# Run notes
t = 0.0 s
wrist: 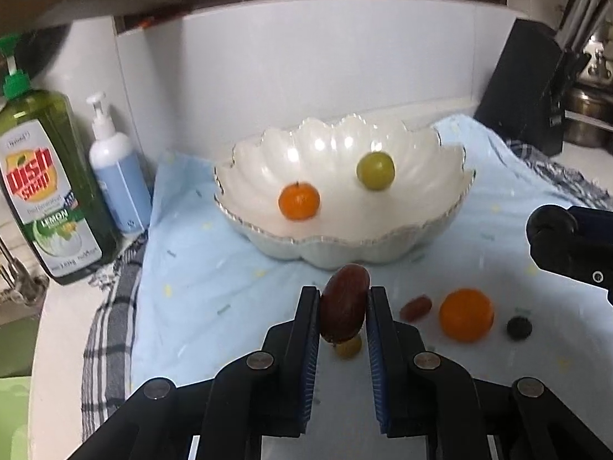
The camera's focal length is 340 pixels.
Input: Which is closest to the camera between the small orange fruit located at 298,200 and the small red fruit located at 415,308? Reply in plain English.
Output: Checking the small orange fruit located at 298,200 against the small red fruit located at 415,308, the one with less depth is the small red fruit.
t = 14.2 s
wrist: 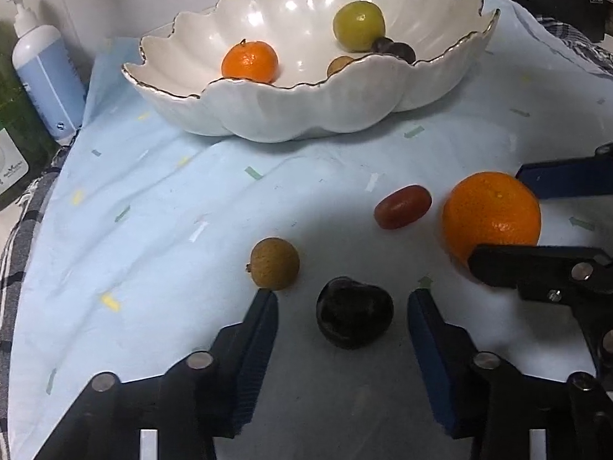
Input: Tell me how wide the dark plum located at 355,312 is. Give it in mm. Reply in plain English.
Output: To grasp the dark plum located at 355,312, the gripper must open about 28 mm.
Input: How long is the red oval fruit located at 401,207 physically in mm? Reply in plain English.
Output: The actual length of the red oval fruit located at 401,207 is close to 30 mm.
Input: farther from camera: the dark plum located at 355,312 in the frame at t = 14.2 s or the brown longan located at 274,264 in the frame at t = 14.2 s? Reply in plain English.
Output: Of the two, the dark plum located at 355,312 in the frame at t = 14.2 s and the brown longan located at 274,264 in the frame at t = 14.2 s, the farther is the brown longan.
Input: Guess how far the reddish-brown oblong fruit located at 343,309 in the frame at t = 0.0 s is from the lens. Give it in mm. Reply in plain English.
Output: From the lens, the reddish-brown oblong fruit located at 343,309 in the frame at t = 0.0 s is about 113 mm away.
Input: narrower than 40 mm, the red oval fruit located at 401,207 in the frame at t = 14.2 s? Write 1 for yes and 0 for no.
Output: 1
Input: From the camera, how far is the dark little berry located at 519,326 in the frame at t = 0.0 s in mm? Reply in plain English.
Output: The depth of the dark little berry located at 519,326 in the frame at t = 0.0 s is 239 mm.
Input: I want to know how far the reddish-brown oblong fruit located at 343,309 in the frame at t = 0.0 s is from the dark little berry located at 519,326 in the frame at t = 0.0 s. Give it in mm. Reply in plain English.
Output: Measured point to point, the reddish-brown oblong fruit located at 343,309 in the frame at t = 0.0 s and the dark little berry located at 519,326 in the frame at t = 0.0 s are 201 mm apart.
